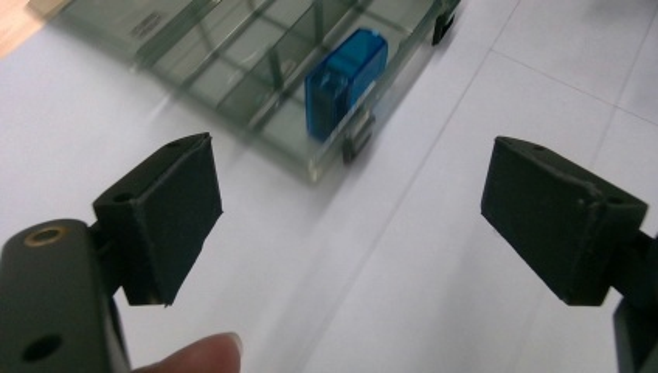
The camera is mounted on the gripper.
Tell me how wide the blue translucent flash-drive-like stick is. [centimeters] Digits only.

3

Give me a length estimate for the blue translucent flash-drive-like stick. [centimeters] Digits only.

6

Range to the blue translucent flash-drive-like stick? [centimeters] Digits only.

18

